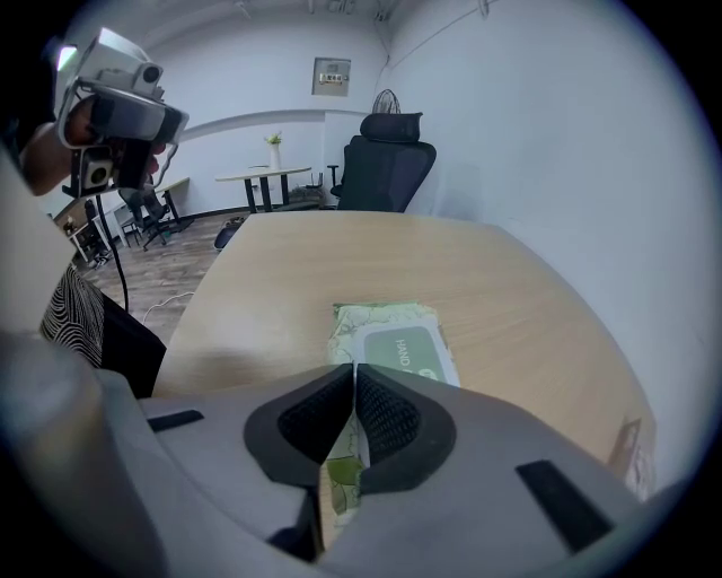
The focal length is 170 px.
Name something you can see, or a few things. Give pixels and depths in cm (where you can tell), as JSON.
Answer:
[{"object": "lid", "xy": [404, 352], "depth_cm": 12.3}, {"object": "wet wipes pack", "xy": [381, 322]}]

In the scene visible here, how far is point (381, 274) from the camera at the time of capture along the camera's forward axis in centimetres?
28.8

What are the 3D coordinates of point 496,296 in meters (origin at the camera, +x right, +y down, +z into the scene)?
(0.272, 0.029, 0.273)

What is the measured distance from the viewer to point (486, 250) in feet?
1.373

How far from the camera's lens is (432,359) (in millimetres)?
120

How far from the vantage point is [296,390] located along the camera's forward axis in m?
0.071

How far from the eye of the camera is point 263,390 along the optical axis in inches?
2.59

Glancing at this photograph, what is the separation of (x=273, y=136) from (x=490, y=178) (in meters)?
1.664

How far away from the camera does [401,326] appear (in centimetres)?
13.7

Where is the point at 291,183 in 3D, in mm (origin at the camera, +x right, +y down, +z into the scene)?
(-992, -1495, 2292)

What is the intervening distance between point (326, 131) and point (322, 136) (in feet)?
0.301

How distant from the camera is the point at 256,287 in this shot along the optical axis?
0.242 metres

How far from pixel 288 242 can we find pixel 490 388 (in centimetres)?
42.2

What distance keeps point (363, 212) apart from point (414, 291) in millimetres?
353

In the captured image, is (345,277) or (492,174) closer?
(345,277)

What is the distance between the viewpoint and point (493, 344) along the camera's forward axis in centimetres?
19.6

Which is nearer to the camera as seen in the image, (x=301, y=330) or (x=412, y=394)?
(x=412, y=394)

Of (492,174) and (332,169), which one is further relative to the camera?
(332,169)
